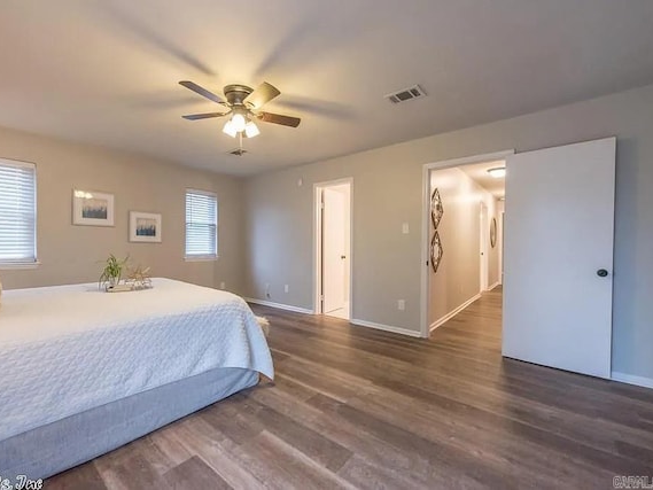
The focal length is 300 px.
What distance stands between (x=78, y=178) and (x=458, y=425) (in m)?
4.78

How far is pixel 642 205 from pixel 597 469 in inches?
82.5

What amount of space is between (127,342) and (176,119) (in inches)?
90.9

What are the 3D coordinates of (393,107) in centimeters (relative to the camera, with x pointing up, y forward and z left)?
(126, 276, -60)

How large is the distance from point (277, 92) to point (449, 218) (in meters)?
3.51

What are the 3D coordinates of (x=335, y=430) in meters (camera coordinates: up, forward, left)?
(-1.13, 1.83, -0.05)

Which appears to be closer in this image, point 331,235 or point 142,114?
point 142,114

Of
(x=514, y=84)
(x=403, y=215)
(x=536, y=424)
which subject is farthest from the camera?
(x=403, y=215)

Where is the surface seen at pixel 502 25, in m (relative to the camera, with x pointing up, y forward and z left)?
(1.26, 1.75, -1.00)

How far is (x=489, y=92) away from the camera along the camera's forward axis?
250cm

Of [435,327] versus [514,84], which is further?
[435,327]

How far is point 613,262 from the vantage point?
101 inches

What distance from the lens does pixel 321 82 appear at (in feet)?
7.62

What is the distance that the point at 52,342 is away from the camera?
1.42 m

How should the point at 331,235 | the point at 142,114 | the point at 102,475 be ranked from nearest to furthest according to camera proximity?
the point at 102,475, the point at 142,114, the point at 331,235

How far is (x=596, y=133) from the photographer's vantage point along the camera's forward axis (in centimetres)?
266

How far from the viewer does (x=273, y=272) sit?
17.3ft

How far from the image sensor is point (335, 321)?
431 cm

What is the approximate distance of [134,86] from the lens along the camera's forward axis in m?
2.34

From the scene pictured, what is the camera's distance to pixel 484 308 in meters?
5.39

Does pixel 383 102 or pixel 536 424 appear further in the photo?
pixel 383 102

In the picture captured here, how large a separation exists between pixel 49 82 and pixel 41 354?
214 centimetres

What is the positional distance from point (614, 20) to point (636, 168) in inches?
54.1
